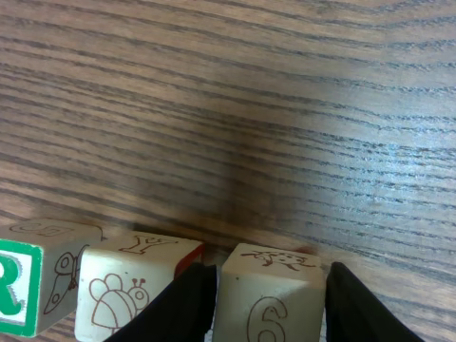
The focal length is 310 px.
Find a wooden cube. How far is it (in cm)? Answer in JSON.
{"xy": [272, 288], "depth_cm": 8.6}
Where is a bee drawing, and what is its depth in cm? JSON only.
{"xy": [120, 304], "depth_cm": 9.2}
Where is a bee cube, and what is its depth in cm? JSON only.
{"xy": [132, 265], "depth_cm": 9.2}
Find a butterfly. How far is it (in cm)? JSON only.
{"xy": [66, 267], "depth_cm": 10.6}
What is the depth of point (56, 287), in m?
0.102
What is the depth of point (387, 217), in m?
0.111
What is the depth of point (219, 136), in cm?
11.9
